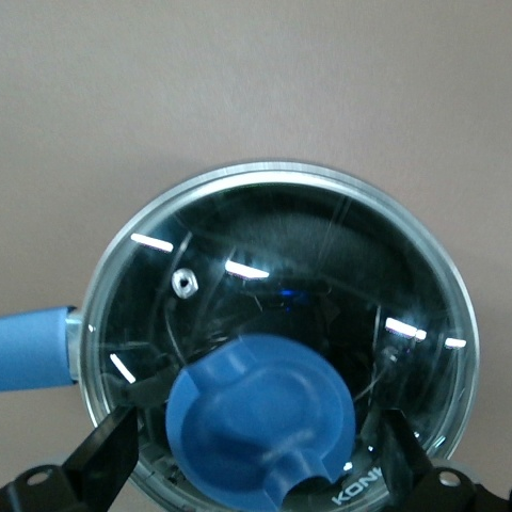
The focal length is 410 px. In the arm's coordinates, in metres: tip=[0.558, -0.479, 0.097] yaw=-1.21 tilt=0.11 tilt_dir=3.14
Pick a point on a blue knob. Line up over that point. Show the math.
Blue knob: at (259, 428)
Where the gripper would land: (260, 416)
Gap right in the image ≈ 0.003 m
Gap up in the image ≈ 0.013 m (as if seen from straight overhead; perspective puts the point's pixel below the landing spot)
Image right, in the arm's axes = (cos(yaw), sin(yaw)) = (cos(-1.21), sin(-1.21)) = (0.353, -0.936)
Image up, in the arm's axes = (-sin(yaw), cos(yaw)) = (0.936, 0.353)
Move = gap right × image right + gap up × image up = 0.003 × (0.353, -0.936) + 0.013 × (0.936, 0.353) = (0.013, 0.002) m
Target = tip + move = (0.558, -0.479) + (0.013, 0.002) = (0.571, -0.477) m
Distance to move = √(0.013² + 0.002²) = 0.013 m
Lined up to begin with (within 0.02 m)? 0.013 < 0.02, so yes
